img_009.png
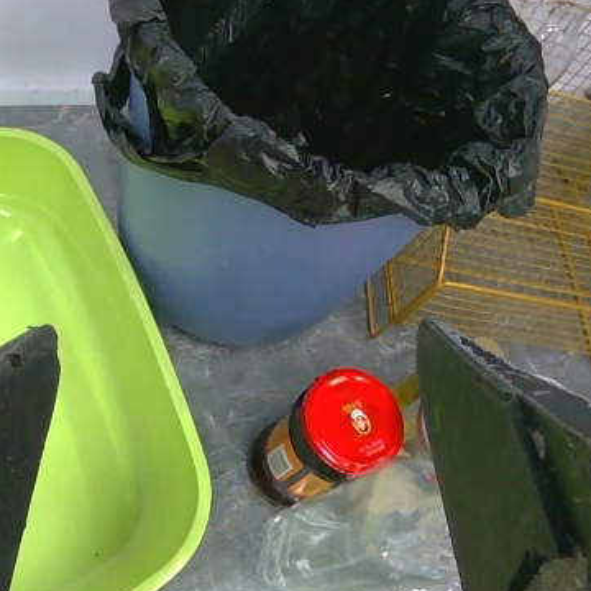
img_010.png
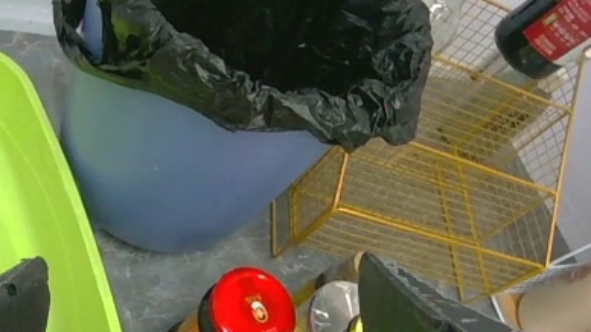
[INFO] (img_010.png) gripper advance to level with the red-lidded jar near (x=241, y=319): 12.4 cm.
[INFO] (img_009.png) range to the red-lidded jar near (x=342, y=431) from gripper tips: 26.0 cm.
